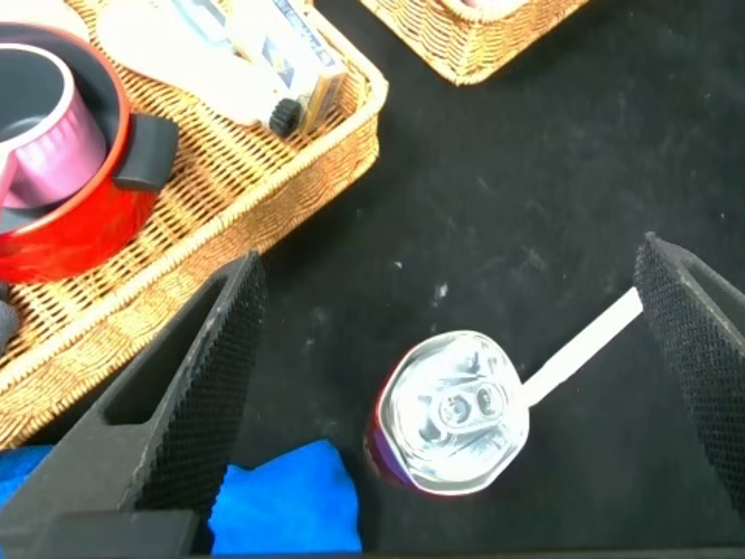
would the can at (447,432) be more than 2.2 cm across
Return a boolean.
true
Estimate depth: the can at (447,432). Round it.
17 cm
